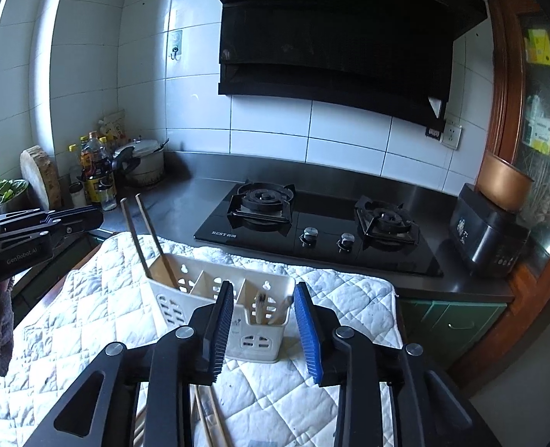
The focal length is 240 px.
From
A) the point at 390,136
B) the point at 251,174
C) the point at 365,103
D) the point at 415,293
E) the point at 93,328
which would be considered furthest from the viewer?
the point at 251,174

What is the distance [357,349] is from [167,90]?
1171mm

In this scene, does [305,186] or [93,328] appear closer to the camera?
[93,328]

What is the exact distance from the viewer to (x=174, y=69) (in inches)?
32.84

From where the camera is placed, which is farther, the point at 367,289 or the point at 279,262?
the point at 279,262

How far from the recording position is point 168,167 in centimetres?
104.1

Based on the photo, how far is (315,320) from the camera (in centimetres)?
9.2

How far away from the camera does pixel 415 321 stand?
575mm

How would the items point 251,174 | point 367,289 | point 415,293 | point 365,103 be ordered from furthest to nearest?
point 251,174 > point 365,103 > point 415,293 > point 367,289

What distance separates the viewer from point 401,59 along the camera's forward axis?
61.2 centimetres

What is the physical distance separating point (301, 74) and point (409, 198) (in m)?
0.679

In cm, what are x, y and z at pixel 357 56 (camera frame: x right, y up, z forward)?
(30.0, 58.7, 64.5)

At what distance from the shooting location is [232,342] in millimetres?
306

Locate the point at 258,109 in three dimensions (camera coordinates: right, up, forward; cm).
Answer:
(-6.1, 46.6, 89.2)

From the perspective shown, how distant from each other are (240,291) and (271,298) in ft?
0.155

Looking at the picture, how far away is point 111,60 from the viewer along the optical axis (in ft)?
2.525

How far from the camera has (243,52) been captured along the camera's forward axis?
70.2cm

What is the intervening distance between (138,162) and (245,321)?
2.787 ft

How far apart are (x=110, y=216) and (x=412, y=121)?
1169mm

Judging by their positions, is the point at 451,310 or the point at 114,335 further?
the point at 451,310

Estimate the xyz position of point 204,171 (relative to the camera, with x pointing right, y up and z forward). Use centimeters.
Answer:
(-32.1, 24.0, 103.2)

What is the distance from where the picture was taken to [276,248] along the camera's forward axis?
2.093 feet

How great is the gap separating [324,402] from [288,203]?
0.579 meters
